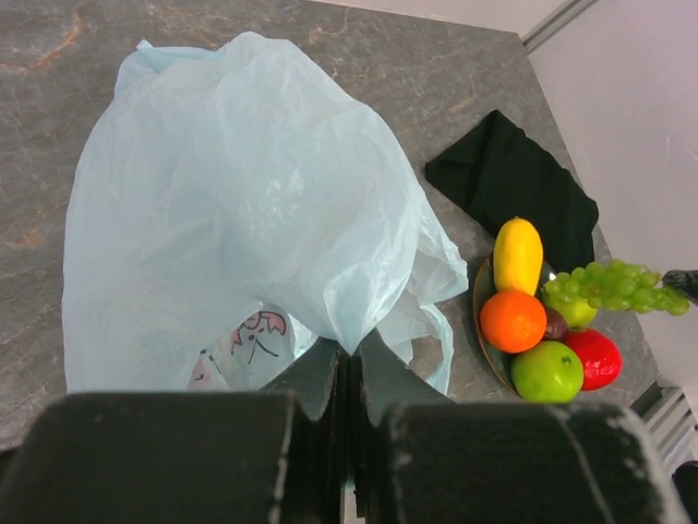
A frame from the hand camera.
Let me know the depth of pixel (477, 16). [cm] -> 73.1 cm
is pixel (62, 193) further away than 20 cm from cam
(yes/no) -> Yes
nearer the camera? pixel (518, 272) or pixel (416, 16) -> Pixel (518, 272)
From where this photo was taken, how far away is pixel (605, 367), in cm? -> 52.4 cm
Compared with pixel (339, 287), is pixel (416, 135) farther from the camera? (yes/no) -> Yes
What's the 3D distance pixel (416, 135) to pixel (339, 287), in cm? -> 51.6 cm
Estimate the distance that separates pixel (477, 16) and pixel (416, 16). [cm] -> 13.5 cm
